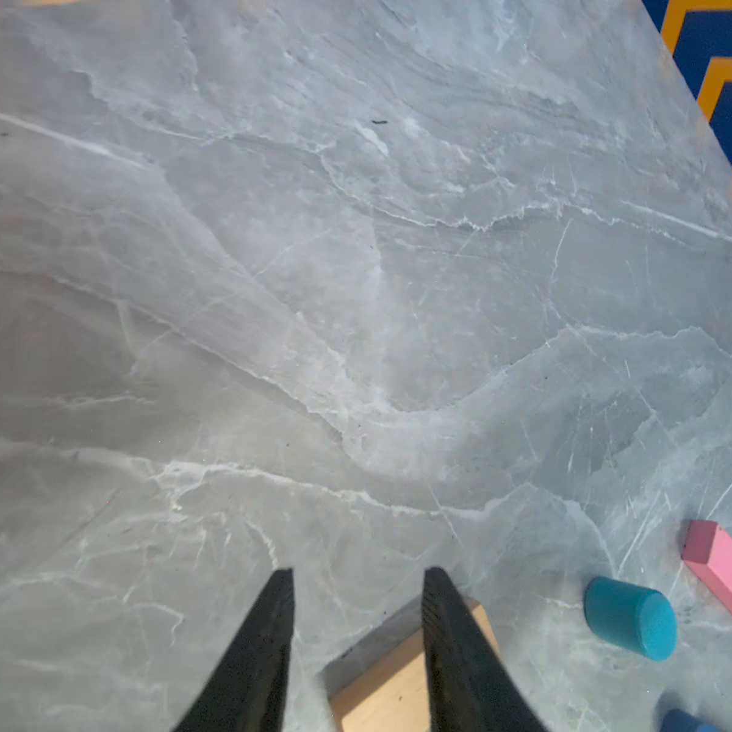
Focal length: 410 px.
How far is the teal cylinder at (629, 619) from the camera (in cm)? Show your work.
Actual span ≈ 3.1 cm
Edge pixels: (619, 646), (643, 586)
Span in the image = √((643 − 619)² + (646 − 586)²) = 65 px
Depth = focal length × actual span / span in the image = 410 × 3.1 / 65 = 19.6 cm
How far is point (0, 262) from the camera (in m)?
0.156
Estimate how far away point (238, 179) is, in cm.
20.1
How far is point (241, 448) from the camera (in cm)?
17.5
